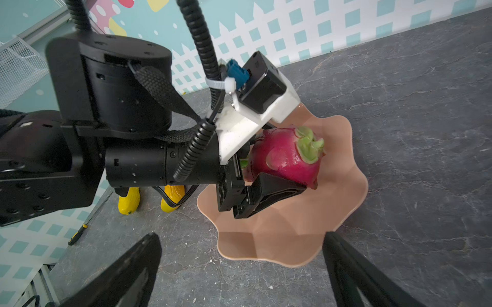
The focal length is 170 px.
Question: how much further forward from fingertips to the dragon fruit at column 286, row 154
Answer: around 0.108 metres

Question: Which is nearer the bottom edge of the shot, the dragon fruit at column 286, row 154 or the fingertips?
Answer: the fingertips

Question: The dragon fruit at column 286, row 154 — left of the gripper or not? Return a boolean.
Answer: false

